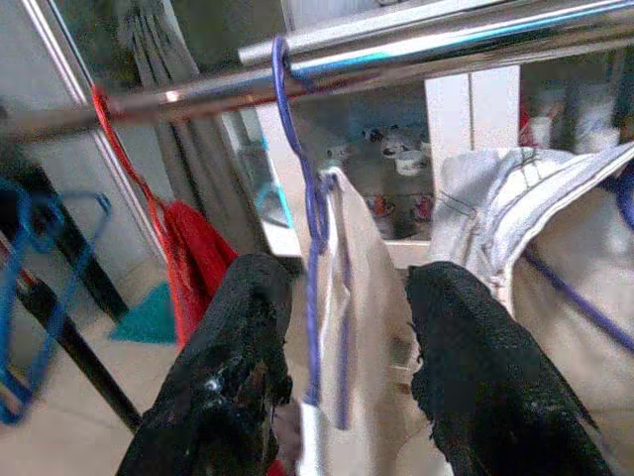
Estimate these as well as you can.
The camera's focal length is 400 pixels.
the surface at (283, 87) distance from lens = 174 mm
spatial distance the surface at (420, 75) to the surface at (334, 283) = 138 mm
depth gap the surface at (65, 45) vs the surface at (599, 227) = 1010 mm
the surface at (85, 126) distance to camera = 246 mm
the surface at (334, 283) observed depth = 260 mm
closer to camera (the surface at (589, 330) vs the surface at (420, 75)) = the surface at (420, 75)
